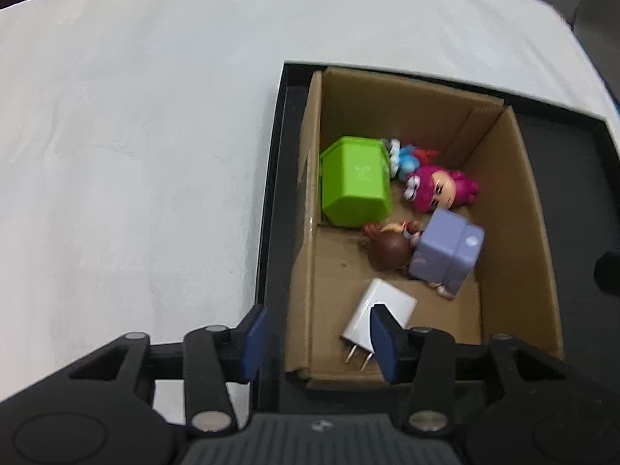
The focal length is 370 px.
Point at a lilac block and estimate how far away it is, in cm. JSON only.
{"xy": [448, 253], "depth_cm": 25.0}
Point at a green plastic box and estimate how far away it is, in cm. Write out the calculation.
Pixel: (356, 181)
Endpoints: (355, 137), (355, 228)
Apparent size = 228 - 137 = 91 px
True size ≈ 6.8 cm
Depth = focal length * true size / apparent size = 370 * 6.8 / 91 = 27.6 cm
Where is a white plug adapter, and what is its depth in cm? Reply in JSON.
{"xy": [388, 294], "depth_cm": 25.1}
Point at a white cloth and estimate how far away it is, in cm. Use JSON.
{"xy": [101, 141], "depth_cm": 33.6}
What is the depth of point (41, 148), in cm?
32.7
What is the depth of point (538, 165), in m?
0.368
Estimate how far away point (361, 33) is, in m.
0.437
